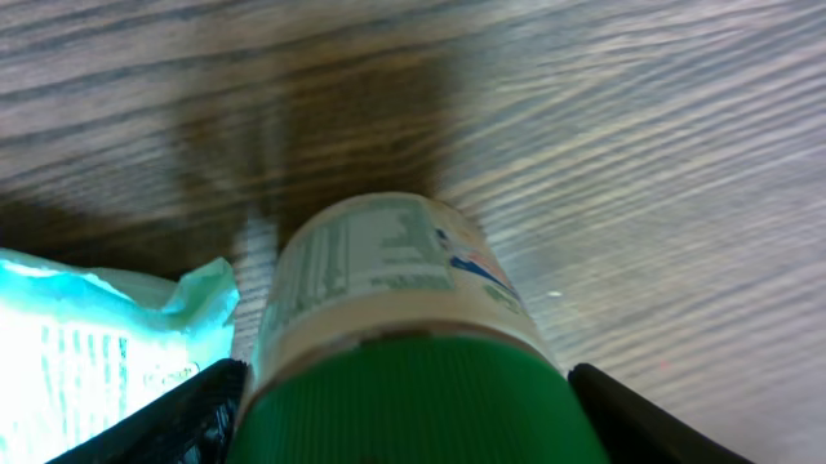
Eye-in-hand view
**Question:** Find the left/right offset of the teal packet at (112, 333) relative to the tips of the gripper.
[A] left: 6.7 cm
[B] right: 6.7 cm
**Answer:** A

